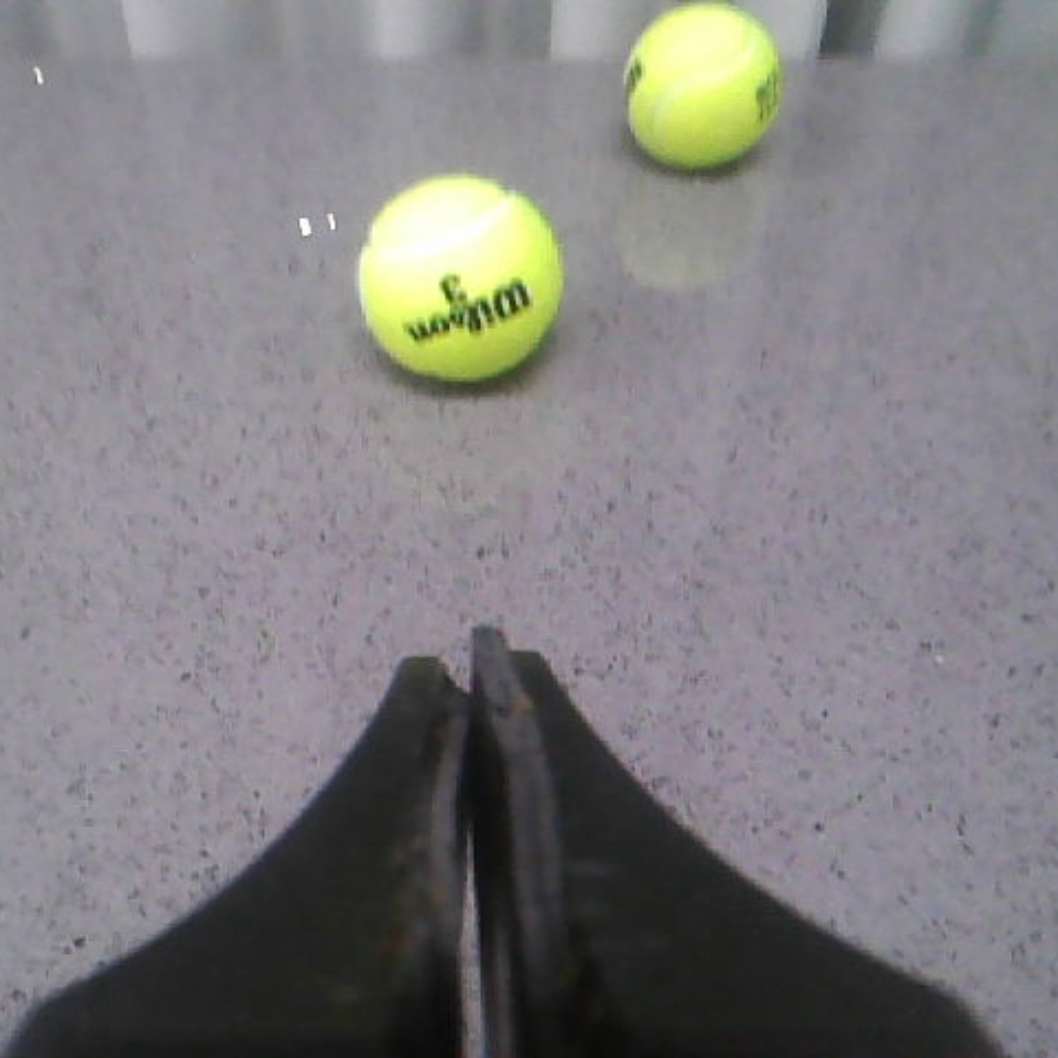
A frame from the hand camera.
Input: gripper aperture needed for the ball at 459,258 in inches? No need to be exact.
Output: 3 inches
